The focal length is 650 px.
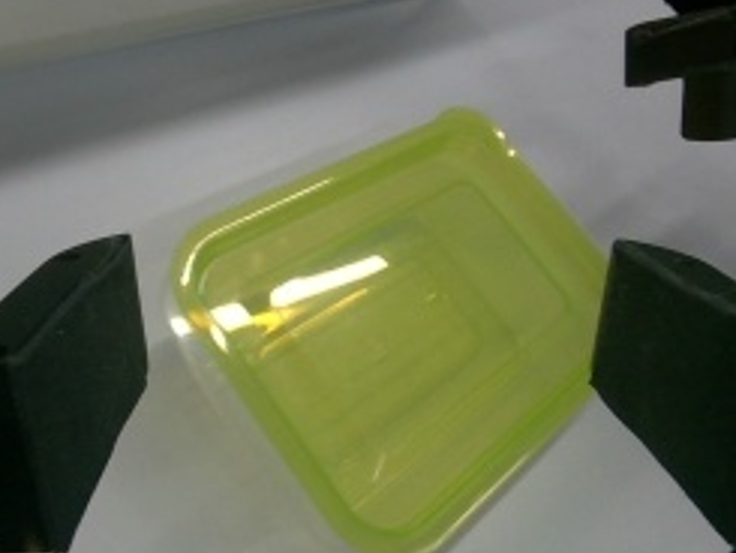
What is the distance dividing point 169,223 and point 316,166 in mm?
74

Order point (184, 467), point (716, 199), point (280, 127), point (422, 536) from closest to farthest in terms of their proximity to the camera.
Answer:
point (422, 536)
point (184, 467)
point (280, 127)
point (716, 199)

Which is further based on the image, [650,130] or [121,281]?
[650,130]

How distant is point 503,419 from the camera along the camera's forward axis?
258mm

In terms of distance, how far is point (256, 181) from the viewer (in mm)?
268

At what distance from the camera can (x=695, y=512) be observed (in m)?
0.277

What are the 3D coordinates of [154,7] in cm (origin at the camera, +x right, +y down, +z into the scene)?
(-9.1, -11.4, 27.4)

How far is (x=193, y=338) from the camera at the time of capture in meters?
0.223

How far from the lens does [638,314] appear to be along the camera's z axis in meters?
0.099

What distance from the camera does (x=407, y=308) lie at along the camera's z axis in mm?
265

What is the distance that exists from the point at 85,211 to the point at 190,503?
11.0 cm

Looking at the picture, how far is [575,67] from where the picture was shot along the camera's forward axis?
407mm

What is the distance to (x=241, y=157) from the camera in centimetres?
27.1

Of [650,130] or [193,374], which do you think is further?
[650,130]

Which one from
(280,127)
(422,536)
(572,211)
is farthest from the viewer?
(572,211)

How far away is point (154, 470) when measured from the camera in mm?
197

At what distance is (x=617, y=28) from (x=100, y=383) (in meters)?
0.456

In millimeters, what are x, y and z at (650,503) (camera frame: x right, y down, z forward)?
(115, 93, 269)

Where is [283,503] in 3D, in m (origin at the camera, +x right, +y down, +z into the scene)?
(-0.027, 0.073, 0.208)

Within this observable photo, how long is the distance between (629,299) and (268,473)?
0.145 meters

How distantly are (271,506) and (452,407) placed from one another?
0.081 metres

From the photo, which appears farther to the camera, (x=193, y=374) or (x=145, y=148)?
(x=145, y=148)

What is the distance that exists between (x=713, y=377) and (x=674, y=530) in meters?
0.218
